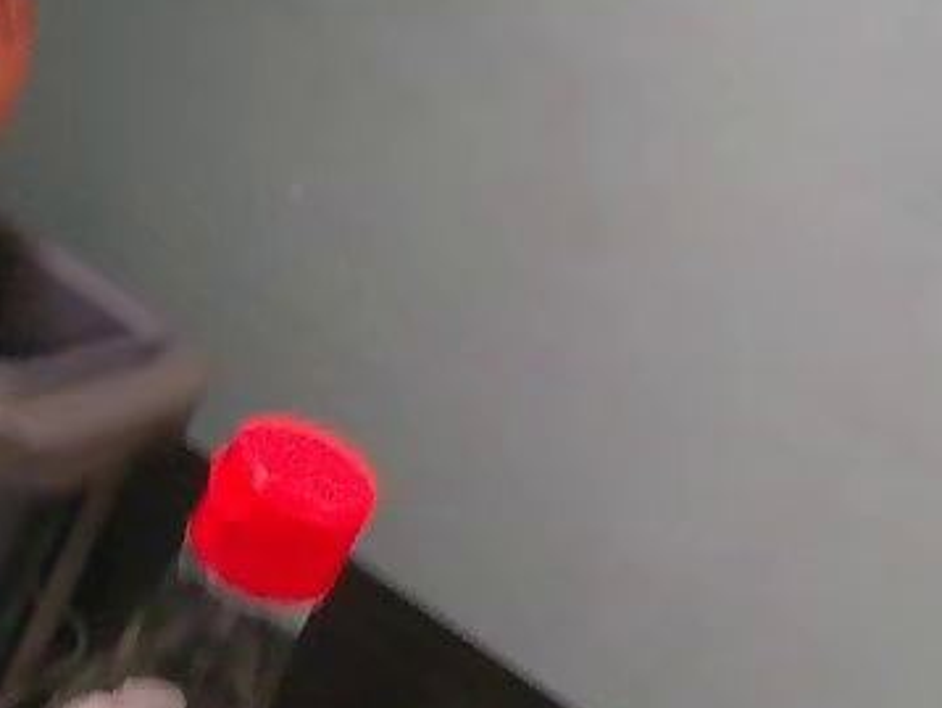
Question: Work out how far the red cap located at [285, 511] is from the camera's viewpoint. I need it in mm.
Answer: 182 mm, roughly.

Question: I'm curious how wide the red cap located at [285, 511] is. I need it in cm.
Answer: 2.8 cm wide.

